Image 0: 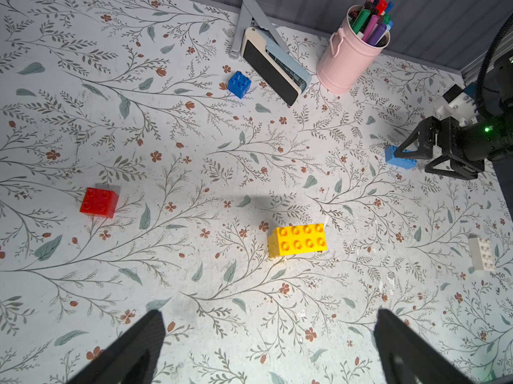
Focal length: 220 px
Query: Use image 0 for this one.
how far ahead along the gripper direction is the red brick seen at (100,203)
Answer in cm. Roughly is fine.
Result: around 19 cm
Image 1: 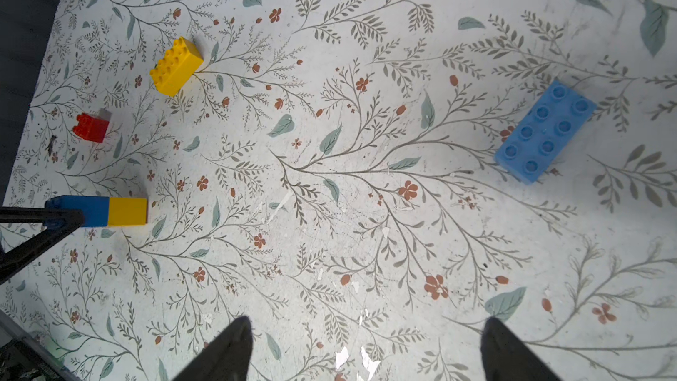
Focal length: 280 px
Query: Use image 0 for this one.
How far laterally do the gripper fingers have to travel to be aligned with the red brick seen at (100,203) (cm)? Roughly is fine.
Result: left by 22 cm
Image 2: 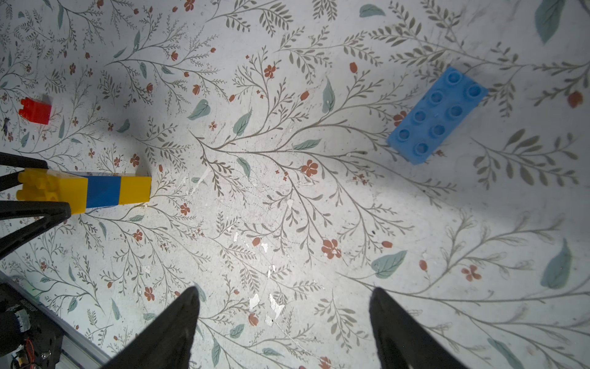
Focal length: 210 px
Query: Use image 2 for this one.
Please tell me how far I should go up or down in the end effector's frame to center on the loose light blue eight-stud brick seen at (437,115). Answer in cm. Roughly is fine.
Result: up by 6 cm
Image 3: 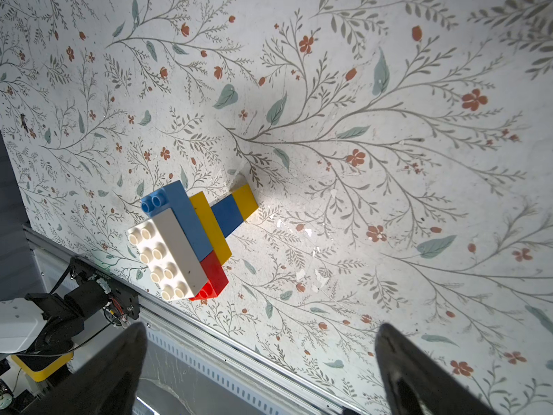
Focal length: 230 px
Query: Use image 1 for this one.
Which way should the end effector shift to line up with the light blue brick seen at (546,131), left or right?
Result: right
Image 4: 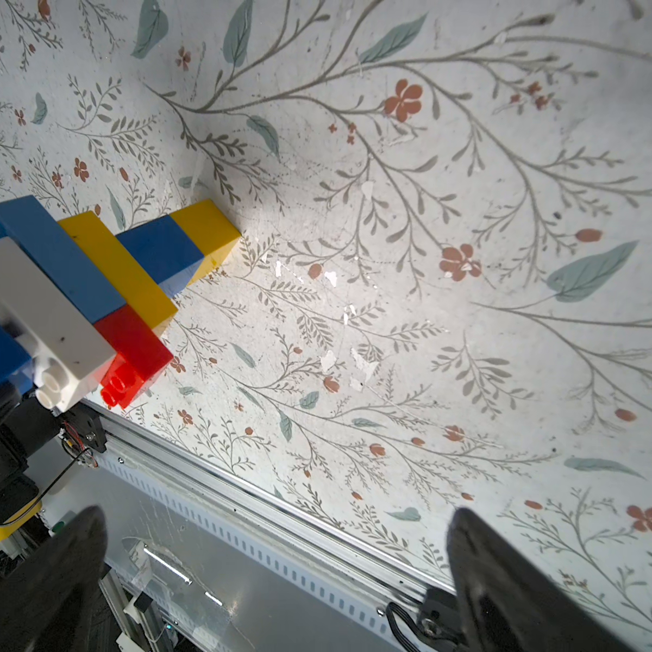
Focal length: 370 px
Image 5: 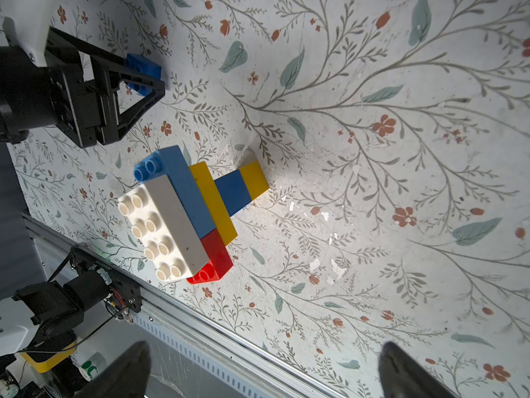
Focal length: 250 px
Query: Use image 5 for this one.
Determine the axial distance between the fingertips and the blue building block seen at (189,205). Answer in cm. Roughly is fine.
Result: around 10 cm
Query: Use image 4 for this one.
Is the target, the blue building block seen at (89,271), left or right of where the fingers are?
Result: left
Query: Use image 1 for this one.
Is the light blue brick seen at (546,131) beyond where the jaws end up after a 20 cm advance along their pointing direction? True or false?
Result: false
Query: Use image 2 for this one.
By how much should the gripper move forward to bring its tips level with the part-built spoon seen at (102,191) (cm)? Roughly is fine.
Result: around 13 cm
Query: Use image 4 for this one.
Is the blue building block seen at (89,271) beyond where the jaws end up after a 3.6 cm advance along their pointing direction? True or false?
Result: true
